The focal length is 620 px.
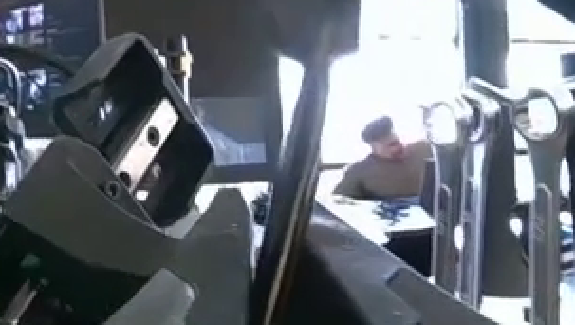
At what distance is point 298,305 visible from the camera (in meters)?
0.084

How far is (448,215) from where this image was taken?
0.264 meters

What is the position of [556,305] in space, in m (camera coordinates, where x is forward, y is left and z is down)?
(0.235, -0.093, 0.049)

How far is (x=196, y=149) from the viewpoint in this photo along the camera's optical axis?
0.228m

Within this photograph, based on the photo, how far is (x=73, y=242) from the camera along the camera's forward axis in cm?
13.2

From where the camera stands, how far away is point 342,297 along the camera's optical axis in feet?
0.232

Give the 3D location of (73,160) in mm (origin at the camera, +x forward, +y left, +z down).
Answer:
(139, 50, 0)

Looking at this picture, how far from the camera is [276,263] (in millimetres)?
82

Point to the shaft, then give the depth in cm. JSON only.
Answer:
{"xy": [276, 265], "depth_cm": 8.2}

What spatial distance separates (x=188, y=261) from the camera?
0.077 meters

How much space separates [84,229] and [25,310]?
29 millimetres

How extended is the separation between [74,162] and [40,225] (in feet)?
0.053

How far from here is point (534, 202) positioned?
234 mm

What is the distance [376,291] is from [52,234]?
0.285ft
